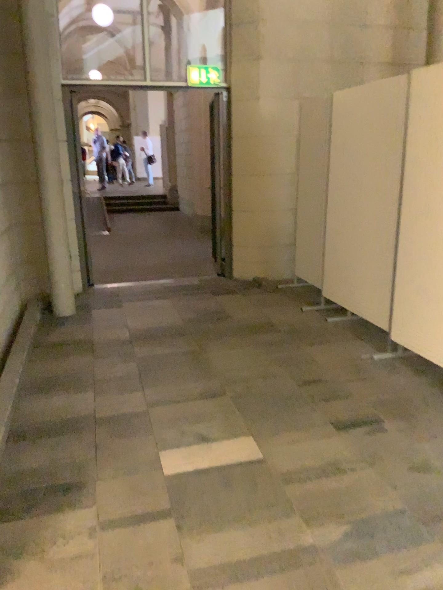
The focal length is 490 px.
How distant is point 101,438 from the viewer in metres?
2.62

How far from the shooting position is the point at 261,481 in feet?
7.38

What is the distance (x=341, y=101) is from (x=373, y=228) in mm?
1135

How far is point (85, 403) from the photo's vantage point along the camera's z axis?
118 inches

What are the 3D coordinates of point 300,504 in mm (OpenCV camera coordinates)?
(337, 920, 2092)

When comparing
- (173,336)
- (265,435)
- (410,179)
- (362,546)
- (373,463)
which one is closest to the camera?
(362,546)

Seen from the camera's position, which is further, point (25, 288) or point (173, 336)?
point (25, 288)

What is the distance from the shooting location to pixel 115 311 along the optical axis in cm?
475

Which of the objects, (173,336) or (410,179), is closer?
(410,179)

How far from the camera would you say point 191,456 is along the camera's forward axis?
8.03 feet

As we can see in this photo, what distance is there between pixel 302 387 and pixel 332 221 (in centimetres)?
182

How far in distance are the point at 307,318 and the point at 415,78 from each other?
215cm

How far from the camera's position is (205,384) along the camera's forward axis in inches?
126

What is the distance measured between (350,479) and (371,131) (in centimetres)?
257

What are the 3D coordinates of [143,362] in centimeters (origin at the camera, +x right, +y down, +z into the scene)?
(-57, 54, 359)

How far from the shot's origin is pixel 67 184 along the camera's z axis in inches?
176

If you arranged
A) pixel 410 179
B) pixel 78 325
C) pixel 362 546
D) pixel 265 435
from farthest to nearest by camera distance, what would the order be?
pixel 78 325, pixel 410 179, pixel 265 435, pixel 362 546

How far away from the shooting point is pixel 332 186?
4.34m

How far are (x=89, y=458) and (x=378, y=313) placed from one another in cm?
241

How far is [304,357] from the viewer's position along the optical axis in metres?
3.62

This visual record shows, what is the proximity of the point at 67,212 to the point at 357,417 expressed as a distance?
3.16 m

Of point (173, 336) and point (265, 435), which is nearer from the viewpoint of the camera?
point (265, 435)

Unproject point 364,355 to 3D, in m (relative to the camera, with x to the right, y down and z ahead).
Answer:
(1.07, 0.49, 3.64)
